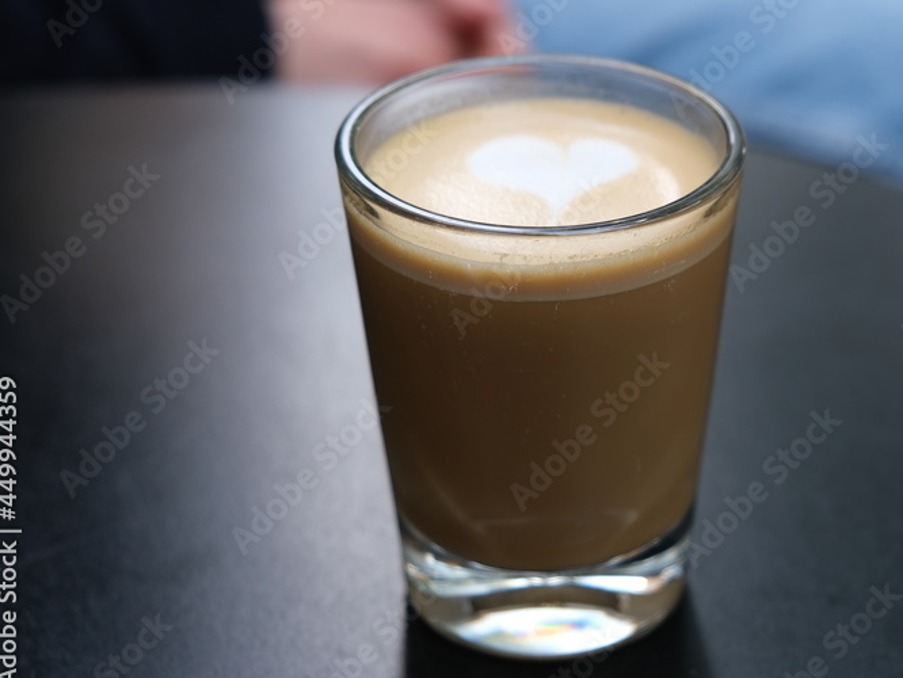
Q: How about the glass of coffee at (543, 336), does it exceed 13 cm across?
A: no
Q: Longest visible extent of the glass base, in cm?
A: It's about 4.8 cm long.
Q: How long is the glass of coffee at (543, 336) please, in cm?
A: 10.4 cm.
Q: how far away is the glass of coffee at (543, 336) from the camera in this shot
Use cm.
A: It's 34.5 cm away.
